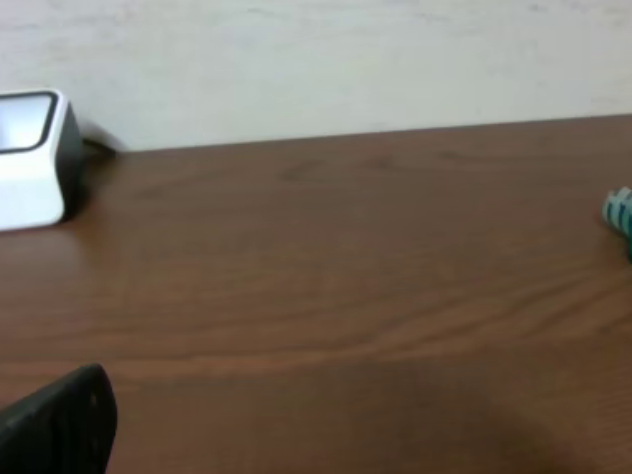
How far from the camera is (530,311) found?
13.63 inches

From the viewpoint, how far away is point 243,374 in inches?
12.96

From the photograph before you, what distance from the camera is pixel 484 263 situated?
396mm

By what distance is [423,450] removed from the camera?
272mm

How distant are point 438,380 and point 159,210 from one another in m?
0.308

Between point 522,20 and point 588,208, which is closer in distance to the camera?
point 588,208

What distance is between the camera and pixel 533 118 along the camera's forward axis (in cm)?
61.4

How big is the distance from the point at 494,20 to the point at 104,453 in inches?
22.55

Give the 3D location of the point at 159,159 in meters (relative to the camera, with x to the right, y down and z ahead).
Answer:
(-0.168, -0.085, 0.600)

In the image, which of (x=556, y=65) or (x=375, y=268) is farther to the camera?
(x=556, y=65)

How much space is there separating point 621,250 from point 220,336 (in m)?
0.304

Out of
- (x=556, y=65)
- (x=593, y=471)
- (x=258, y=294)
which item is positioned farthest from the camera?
(x=556, y=65)

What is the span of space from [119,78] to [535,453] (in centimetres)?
52.1

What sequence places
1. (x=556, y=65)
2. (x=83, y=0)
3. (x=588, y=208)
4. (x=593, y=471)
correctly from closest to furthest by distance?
1. (x=593, y=471)
2. (x=588, y=208)
3. (x=83, y=0)
4. (x=556, y=65)

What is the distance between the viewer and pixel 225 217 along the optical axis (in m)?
0.486

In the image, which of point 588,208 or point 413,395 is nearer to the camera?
point 413,395

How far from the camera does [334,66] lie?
0.572 meters

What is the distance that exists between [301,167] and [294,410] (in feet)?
0.990

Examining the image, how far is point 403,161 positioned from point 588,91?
0.253 meters

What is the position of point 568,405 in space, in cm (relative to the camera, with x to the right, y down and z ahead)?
(13.9, 9.3, 28.3)

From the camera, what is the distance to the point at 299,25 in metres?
0.547

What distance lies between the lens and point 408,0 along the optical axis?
535 mm

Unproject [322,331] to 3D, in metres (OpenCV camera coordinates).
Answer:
(0.006, 0.061, 0.352)
